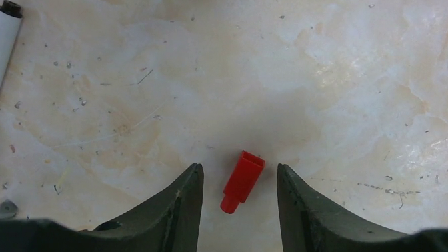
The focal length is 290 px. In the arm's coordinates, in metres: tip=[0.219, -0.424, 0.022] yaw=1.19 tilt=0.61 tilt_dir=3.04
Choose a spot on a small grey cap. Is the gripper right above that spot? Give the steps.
Small grey cap: at (4, 209)
Where the gripper would land: (240, 172)
Gap right in the image ≈ -0.151 m
Gap up in the image ≈ -0.036 m
Image right, in the arm's axes = (cos(yaw), sin(yaw)) = (cos(1.19), sin(1.19)) = (0.372, 0.928)
Image up, in the arm's axes = (-sin(yaw), cos(yaw)) = (-0.928, 0.372)
Move = gap right × image right + gap up × image up = -0.151 × (0.372, 0.928) + (-0.036) × (-0.928, 0.372) = (-0.023, -0.154) m
Goal = tip + move = (0.219, -0.424) + (-0.023, -0.154) = (0.196, -0.578) m
Distance to move = √((-0.023)² + (-0.154)²) = 0.156 m
Lined up (within 0.02 m)? 0.156 ≥ 0.02, so no
